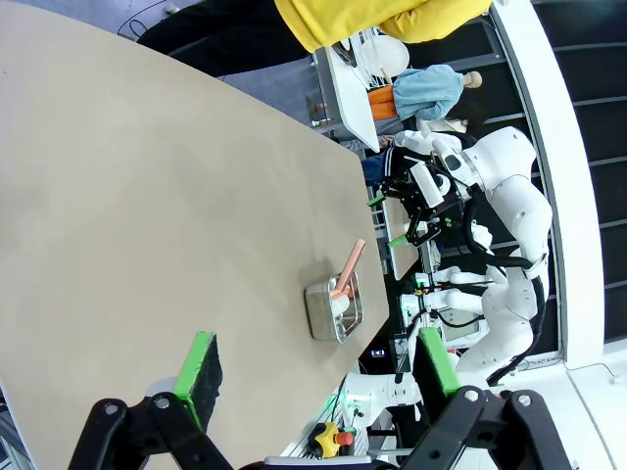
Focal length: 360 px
The distance between the lens and the pan seen at (318, 317) is 64 centimetres.
The distance from the spot at (35, 298) to the pan seen at (318, 317) is 49 centimetres.
When the spot at (580, 431) and the table seen at (148, 196) are compared by distance to the camera, the closer is the table seen at (148, 196).
A straight line from the table seen at (148, 196) to the spot at (24, 84) would be 18 centimetres long.
Weighing the spot at (265, 57) against the spot at (195, 258) for camera distance, the nearer is the spot at (195, 258).
